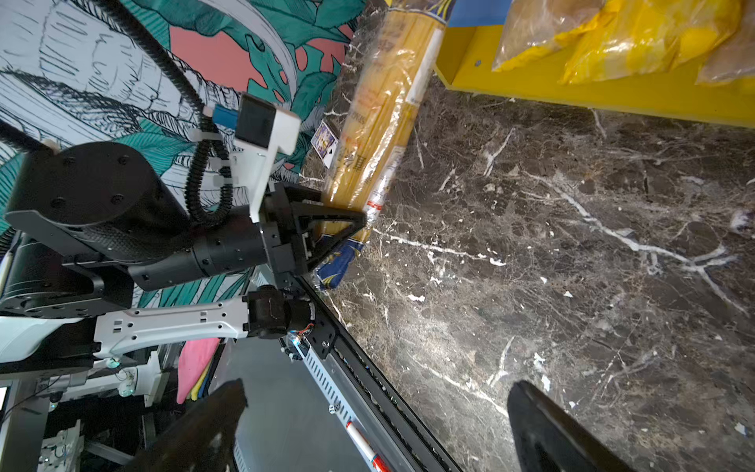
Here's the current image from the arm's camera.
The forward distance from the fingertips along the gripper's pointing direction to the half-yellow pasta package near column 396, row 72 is 181 mm.
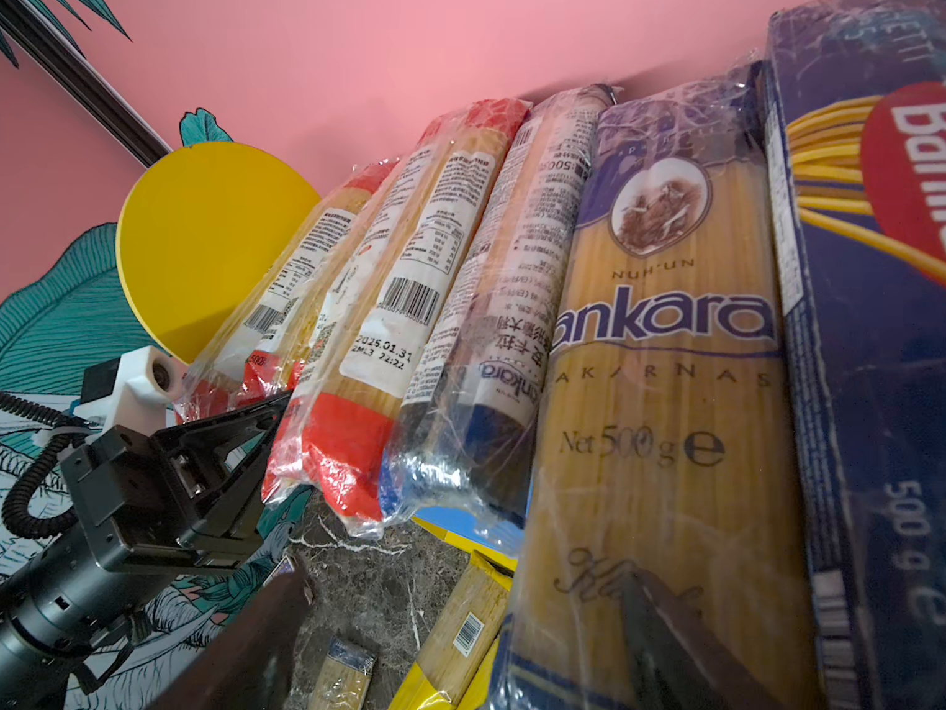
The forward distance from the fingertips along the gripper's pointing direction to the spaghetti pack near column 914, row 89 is 83 mm.
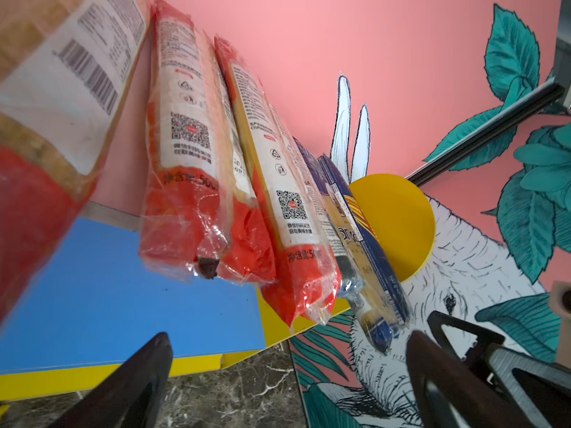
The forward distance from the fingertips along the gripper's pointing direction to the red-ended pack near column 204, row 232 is 39 mm.
